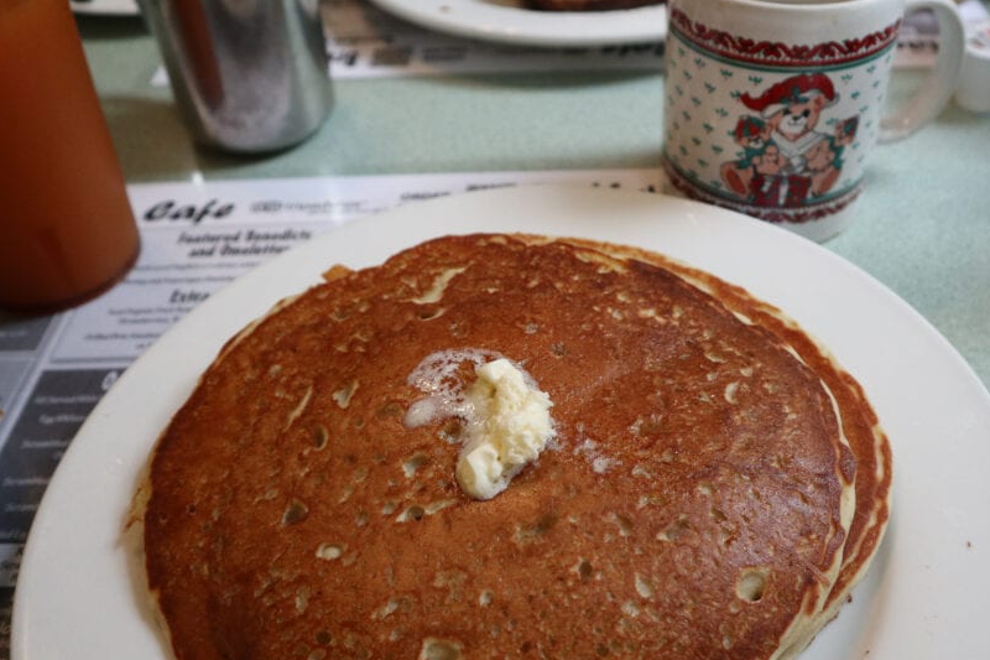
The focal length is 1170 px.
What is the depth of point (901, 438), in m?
0.307
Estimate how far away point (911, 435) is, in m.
0.307
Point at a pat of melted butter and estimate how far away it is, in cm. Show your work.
Location: (485, 415)
Edges: (437, 353), (524, 467)
Size in the image = √((524 − 437)² + (467 − 353)²) = 143 px
Actual size ≈ 3.5 cm
Distance from the camera = focal length × actual size / size in the image = 1170 × 3.5 / 143 = 28.6 cm
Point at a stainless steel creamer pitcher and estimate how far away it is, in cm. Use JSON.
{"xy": [230, 17], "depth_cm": 40.0}
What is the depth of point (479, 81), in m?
0.490
